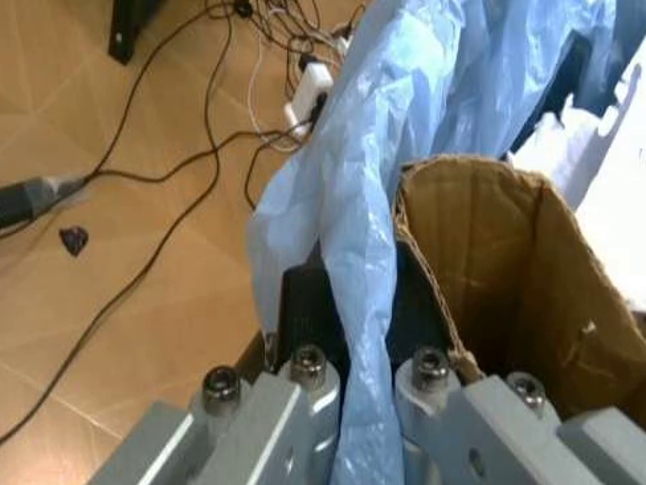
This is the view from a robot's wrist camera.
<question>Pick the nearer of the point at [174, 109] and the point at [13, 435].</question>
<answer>the point at [13, 435]</answer>
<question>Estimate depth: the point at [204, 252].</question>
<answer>roughly 105.6 centimetres</answer>
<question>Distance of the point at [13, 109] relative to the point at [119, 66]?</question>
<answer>roughly 28.1 centimetres</answer>
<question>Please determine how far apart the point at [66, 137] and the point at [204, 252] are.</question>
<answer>roughly 38.2 centimetres</answer>
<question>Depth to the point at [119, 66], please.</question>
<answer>roughly 116.6 centimetres</answer>
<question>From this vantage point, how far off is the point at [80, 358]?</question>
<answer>roughly 82.5 centimetres</answer>
